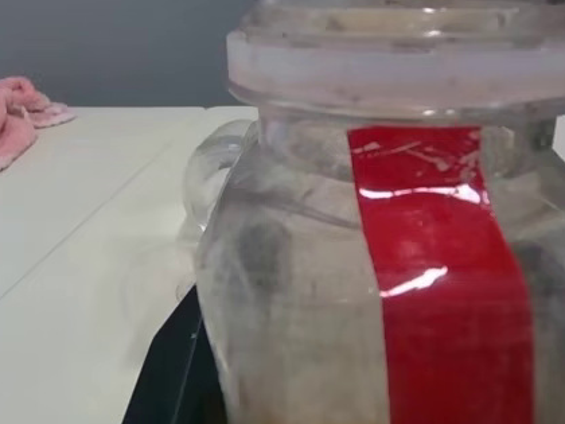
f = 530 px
How much distance separates the camera from the spot at (39, 244)?
Somewhere near 0.399 m.

How far back from the lens is the spot at (4, 136)?
It's about 0.582 m away.

distance camera the spot at (170, 360)
Maybe 0.068 m.

